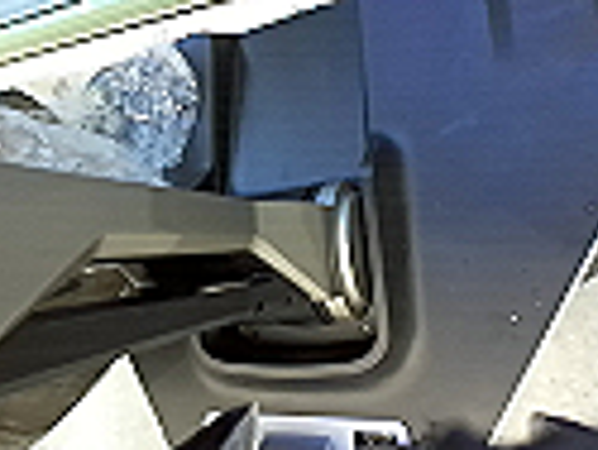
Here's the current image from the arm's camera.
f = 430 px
Input: Estimate the camera's range to the spot at (299, 308). (in centimeters) No need to be exact. Digits only.
Output: 35
Input: In this picture, how far from the camera is the spot at (514, 251), in centimeters? No need to be exact. Digits only.
Output: 35
Input: which of the spot at (351, 414) and the spot at (208, 184) does the camera see from farther away
Output: spot at (208, 184)
Input: what is distance of the spot at (255, 227) to the camera
(in centimeters) No need to be exact. Digits only.
Output: 28
Input: Is the spot at (131, 88) farther from the camera than the spot at (542, 64), or is it the other way around?
Output: spot at (131, 88)
Input: What is the true 3D distance from the spot at (255, 227) to the spot at (131, 88), in centimeters? No need to be exact. Digits only.
Output: 30
